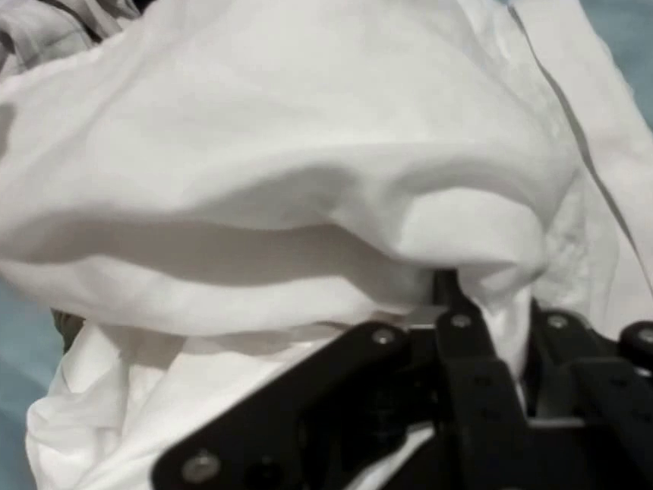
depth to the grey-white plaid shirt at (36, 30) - 36.6 centimeters.
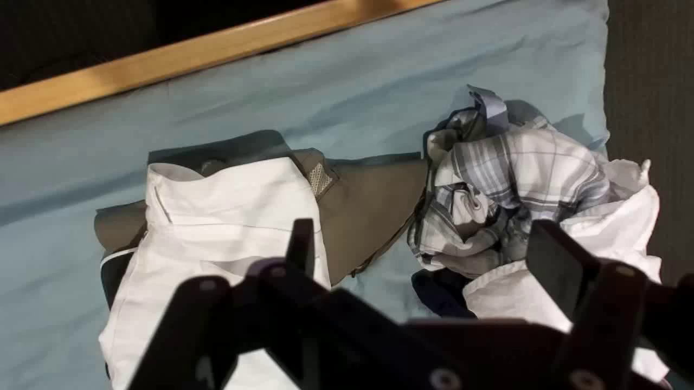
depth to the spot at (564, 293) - 13.5 centimeters.
